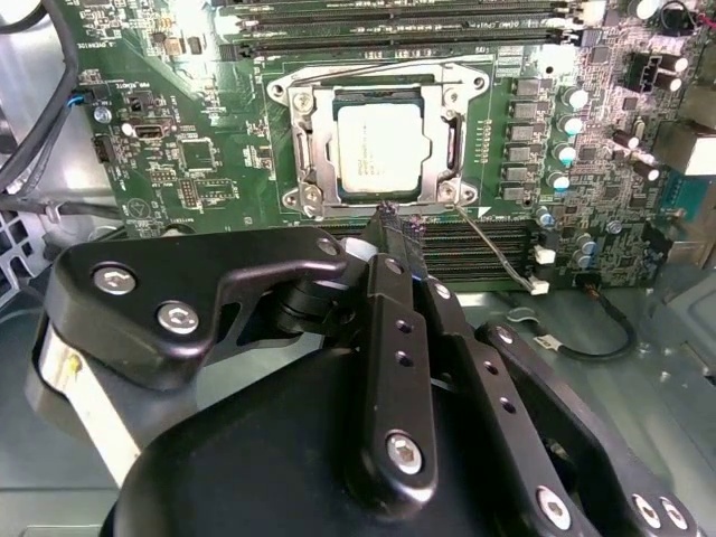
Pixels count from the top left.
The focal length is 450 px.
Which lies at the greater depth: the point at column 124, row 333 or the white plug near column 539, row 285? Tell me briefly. Probably the white plug near column 539, row 285.
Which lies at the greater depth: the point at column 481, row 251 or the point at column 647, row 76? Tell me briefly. Probably the point at column 481, row 251.
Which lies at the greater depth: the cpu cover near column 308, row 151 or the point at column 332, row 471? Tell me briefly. Probably the cpu cover near column 308, row 151.
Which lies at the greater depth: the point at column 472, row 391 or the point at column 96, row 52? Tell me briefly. Probably the point at column 96, row 52.
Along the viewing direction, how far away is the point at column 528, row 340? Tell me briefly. Depth: 23.4 cm.
